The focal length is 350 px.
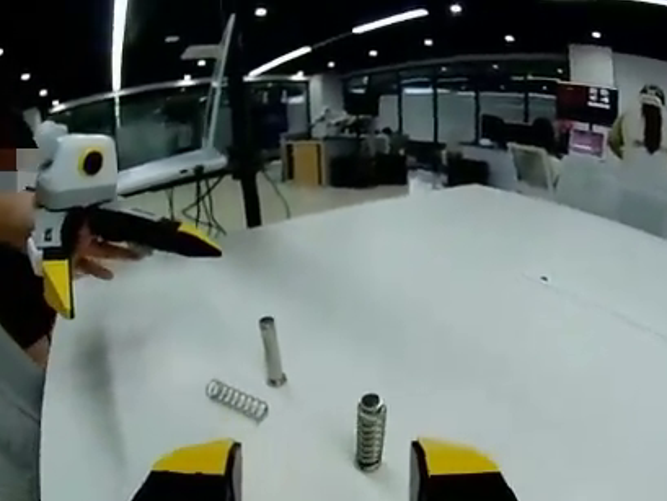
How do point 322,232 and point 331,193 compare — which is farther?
point 331,193

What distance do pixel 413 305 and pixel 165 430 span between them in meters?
0.27

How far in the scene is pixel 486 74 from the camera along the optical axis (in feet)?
15.04

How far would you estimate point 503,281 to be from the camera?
1.365ft

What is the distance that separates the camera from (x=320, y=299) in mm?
387

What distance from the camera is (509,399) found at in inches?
8.74

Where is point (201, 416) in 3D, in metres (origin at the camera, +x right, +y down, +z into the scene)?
(-0.097, 0.120, 0.218)

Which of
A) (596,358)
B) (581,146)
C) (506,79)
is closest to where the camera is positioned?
(596,358)

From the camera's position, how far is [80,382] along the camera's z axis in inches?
9.62

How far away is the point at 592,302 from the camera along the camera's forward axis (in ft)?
1.15

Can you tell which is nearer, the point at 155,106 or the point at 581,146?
the point at 581,146

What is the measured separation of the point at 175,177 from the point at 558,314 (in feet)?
1.82

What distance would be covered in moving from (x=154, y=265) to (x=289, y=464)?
45.4 centimetres

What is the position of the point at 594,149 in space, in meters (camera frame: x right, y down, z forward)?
(2.496, -1.065, 2.529)

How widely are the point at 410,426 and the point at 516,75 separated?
18.722ft

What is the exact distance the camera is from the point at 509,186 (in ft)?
13.70

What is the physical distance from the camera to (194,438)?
0.20m

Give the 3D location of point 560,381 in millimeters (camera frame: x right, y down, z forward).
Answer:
(194, 102, 231)

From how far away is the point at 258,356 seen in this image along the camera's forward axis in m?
0.29

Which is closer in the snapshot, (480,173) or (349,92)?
(480,173)

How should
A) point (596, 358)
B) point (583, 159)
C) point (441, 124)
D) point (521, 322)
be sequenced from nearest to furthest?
point (596, 358), point (521, 322), point (583, 159), point (441, 124)

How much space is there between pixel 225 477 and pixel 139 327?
326 mm

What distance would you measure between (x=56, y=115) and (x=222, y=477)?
6.13 m
